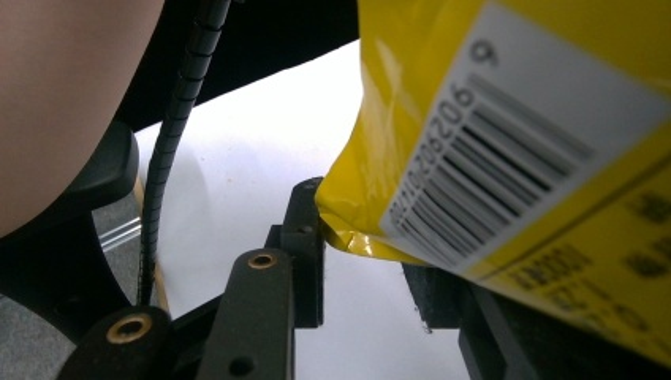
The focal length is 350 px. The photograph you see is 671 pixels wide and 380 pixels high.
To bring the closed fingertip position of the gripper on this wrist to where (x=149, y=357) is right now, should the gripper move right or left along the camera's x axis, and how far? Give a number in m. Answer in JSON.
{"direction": "left", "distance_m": 0.038}

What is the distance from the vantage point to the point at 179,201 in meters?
0.29

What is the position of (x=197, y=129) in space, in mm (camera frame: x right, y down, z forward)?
(-140, -62, 350)

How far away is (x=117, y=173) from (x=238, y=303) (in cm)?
20.4

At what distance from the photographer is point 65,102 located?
131 millimetres

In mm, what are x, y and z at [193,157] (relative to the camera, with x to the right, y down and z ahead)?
(-133, -30, 324)

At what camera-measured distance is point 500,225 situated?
0.170 feet

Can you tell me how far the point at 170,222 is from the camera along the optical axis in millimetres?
278

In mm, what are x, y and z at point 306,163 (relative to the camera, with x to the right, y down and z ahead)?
(-25, -22, 295)

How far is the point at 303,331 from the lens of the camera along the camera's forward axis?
0.20 meters

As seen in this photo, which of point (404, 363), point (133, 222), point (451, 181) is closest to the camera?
point (451, 181)

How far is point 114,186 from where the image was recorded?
22.1 cm

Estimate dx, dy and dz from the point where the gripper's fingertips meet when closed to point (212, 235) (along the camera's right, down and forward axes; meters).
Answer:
(-0.102, 0.028, 0.151)

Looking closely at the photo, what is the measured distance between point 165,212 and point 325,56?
0.25 meters

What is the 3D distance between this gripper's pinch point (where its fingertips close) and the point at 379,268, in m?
0.12

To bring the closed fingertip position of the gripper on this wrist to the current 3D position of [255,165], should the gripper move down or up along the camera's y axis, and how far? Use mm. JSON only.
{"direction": "up", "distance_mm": 28}

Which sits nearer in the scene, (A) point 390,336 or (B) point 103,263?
(A) point 390,336

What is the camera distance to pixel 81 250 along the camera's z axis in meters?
0.27

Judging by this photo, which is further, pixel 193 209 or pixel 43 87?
pixel 193 209

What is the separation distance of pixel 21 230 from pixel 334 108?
0.25 metres

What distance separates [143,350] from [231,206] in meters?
0.23

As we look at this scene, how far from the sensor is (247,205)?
277 mm

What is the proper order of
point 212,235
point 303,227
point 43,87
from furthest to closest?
point 212,235, point 43,87, point 303,227

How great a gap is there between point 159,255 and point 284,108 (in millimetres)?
181

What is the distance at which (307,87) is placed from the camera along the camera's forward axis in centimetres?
36.8

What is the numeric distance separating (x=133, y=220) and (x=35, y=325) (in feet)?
1.32

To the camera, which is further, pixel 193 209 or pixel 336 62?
pixel 336 62
